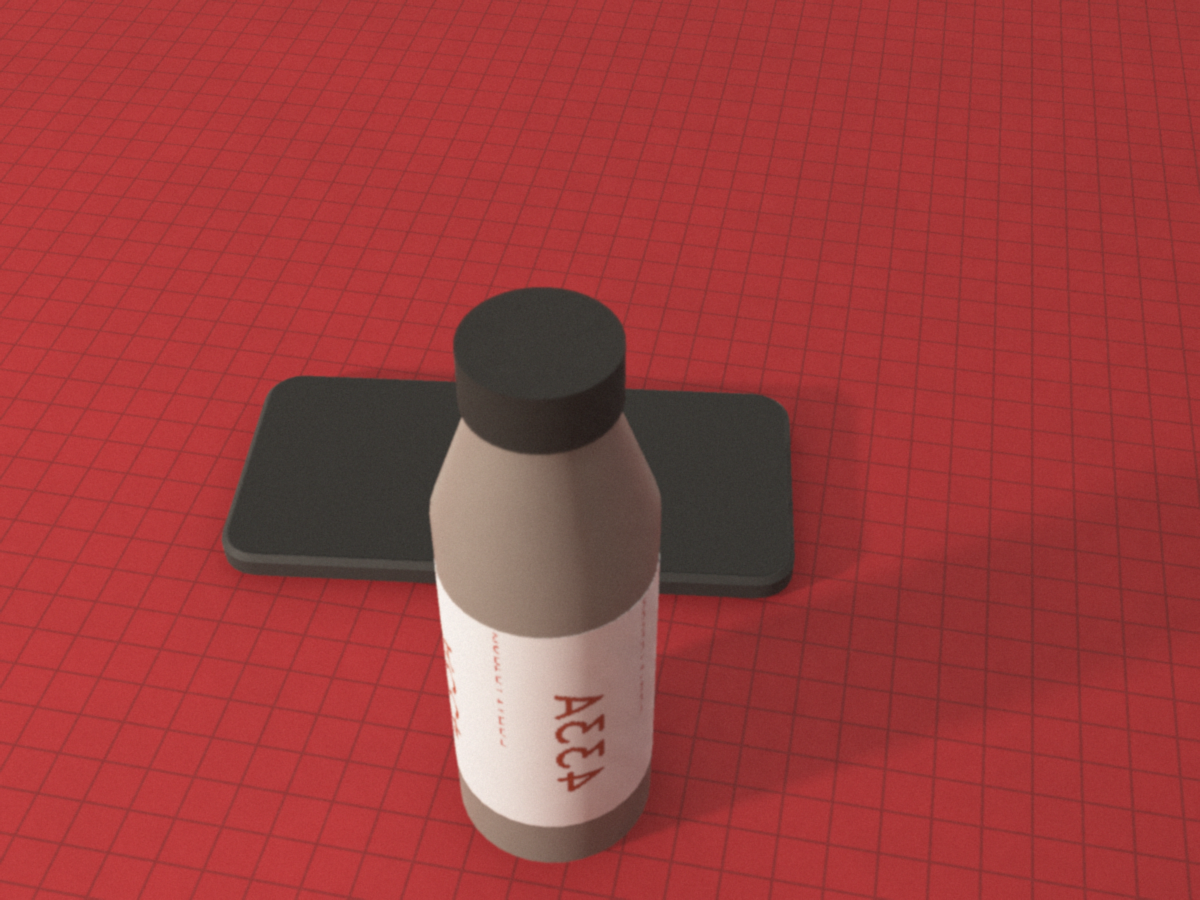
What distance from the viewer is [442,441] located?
0.428 meters

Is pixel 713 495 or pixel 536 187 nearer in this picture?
pixel 713 495

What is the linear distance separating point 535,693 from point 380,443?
0.478 ft

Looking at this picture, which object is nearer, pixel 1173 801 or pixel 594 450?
pixel 594 450

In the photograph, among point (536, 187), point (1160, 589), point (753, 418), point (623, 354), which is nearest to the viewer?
point (623, 354)

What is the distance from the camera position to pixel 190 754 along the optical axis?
0.364m

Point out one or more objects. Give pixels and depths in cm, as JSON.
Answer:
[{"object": "bottle", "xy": [548, 577], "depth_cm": 27.7}]

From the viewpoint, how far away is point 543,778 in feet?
1.049

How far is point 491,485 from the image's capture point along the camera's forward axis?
0.272m

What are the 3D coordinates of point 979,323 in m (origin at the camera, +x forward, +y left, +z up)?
(0.478, -0.118, 0.039)

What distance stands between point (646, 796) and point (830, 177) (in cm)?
26.1

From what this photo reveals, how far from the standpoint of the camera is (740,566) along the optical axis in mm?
395

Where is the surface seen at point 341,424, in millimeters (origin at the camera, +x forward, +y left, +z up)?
(433, 73, 7)

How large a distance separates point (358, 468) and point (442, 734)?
0.285 ft

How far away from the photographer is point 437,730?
1.210 feet

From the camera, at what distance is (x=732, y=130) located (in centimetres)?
55.5

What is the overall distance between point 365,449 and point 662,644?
0.102 m

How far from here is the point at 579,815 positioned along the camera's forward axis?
1.086ft
